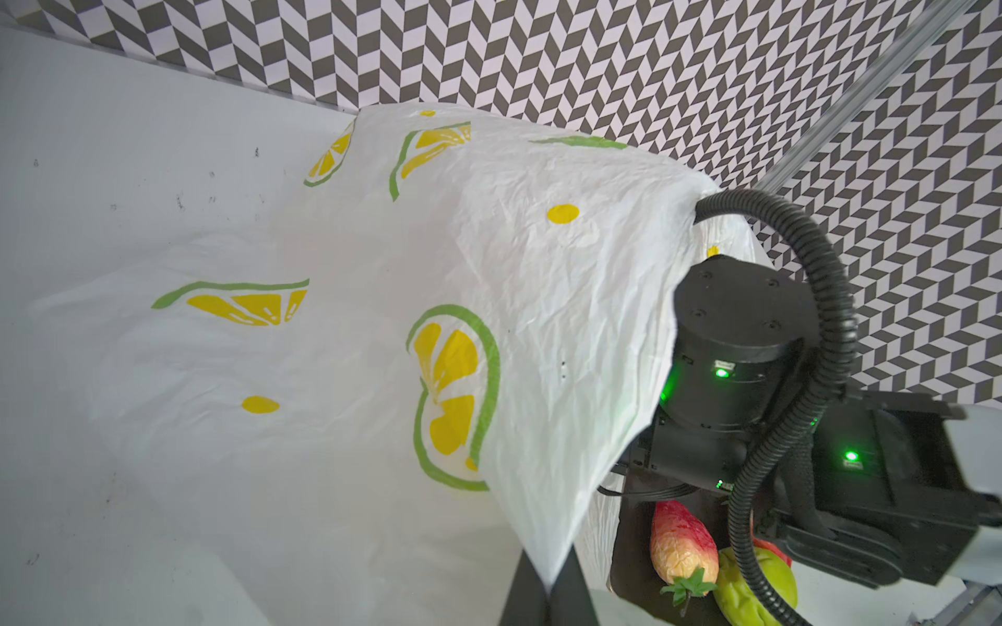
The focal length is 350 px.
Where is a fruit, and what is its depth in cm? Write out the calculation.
Location: (683, 549)
Endpoints: (651, 556), (716, 548)
Size in the image = √((716 − 651)² + (556 − 548)²) = 65 px
Actual size ≈ 5.6 cm
Depth = focal length × actual size ÷ size in the image = 350 × 5.6 ÷ 65 = 30.2 cm
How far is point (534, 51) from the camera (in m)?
0.476
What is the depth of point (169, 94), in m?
0.360
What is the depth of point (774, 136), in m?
0.694
